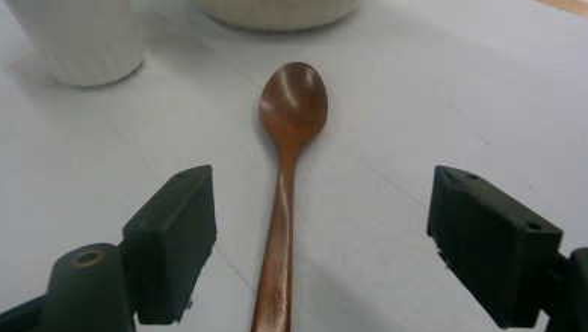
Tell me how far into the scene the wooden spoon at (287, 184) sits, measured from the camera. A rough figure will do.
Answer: 17 centimetres
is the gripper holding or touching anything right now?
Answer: no, the gripper is open and isn't holding anything.
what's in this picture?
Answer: a brown wooden spoon lies on a white surface between two dark gripper fingers, with the lower parts of a white ribbed cup and a pale rounded container behind it.
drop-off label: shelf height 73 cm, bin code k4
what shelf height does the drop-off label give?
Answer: 73 cm
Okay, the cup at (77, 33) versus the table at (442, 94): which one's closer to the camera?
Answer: The cup
